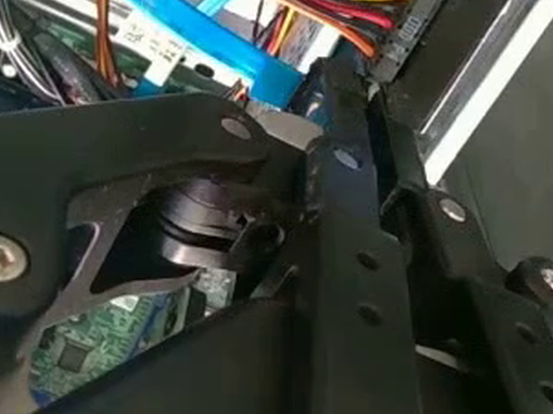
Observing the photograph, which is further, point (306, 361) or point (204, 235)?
point (204, 235)

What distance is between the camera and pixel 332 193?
10.6 centimetres

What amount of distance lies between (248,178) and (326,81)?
4.1 cm

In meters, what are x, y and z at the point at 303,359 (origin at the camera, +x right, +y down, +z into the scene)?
(0.003, 0.016, 0.076)

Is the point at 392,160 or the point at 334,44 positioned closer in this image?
the point at 392,160

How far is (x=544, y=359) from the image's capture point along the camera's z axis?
3.49 inches

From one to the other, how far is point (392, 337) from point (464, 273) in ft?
0.11

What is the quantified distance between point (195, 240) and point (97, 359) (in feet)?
1.08

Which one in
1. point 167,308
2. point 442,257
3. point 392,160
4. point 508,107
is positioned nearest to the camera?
point 442,257

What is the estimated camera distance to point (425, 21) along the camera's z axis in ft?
0.52

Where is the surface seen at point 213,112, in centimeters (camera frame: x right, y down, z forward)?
(-1.0, -1.5, 11.2)

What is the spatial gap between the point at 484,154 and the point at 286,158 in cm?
20.0

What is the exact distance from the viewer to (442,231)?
4.60 inches

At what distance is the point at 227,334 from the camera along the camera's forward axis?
80mm

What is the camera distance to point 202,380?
7.4 centimetres

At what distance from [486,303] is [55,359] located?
36.4cm

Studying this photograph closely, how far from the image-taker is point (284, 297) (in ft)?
0.29

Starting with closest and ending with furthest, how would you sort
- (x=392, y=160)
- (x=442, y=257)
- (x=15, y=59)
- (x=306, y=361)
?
(x=306, y=361), (x=442, y=257), (x=392, y=160), (x=15, y=59)

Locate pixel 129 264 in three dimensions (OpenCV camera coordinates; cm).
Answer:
(-2.1, 0.8, 10.7)

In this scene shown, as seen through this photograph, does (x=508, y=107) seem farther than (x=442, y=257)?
Yes

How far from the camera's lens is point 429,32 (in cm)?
16.1

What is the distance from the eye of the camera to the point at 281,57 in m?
0.24

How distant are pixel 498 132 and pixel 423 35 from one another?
0.14 metres
